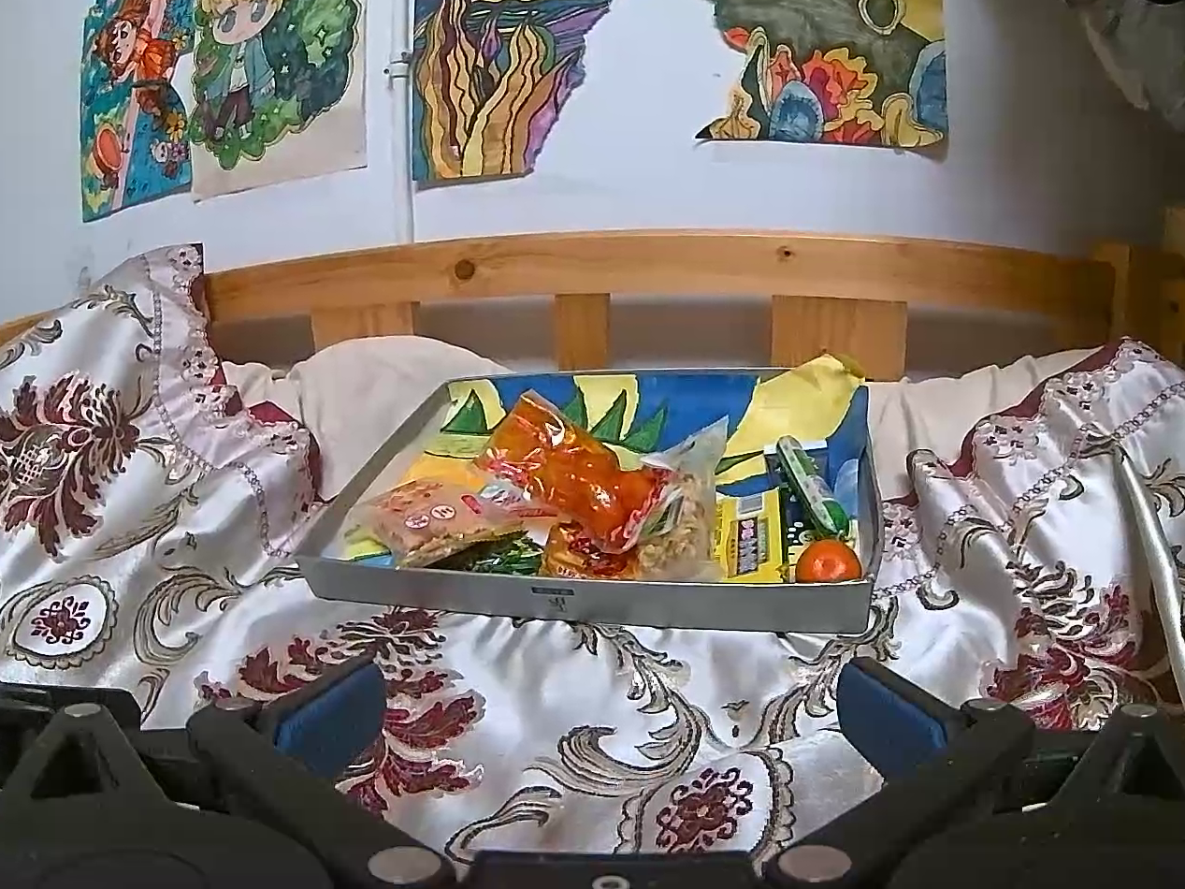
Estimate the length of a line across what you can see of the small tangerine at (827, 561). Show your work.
Real size ≈ 3.2 cm
Endpoints: (797, 561), (859, 561)
Size in pixels = 859 - 797 = 62 px
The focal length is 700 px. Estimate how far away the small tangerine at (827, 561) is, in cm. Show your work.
Depth = focal length × real size / size in pixels = 700 × 3.2 / 62 = 36.1 cm
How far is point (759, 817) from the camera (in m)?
0.204
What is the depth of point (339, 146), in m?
0.647
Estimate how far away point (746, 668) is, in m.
0.332
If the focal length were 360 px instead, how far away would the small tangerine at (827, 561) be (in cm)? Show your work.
Depth = focal length × real size / size in pixels = 360 × 3.2 / 62 = 18.6 cm
